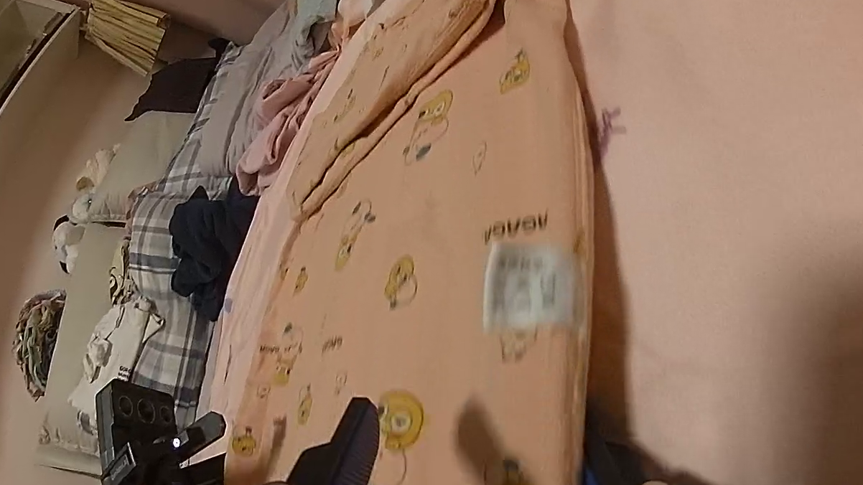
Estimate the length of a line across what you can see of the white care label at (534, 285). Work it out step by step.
Real size ≈ 2.7 cm
Edges: (532, 331), (536, 243)
Size in pixels = √((536 − 532)² + (331 − 243)²) = 88 px
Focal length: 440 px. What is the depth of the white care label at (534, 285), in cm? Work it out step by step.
Distance = focal length × real size / size in pixels = 440 × 2.7 / 88 = 13.5 cm
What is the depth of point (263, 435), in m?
0.31
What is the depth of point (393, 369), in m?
0.18
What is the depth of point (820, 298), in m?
0.07
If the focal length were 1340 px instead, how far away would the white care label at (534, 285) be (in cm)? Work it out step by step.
Distance = focal length × real size / size in pixels = 1340 × 2.7 / 88 = 41.1 cm
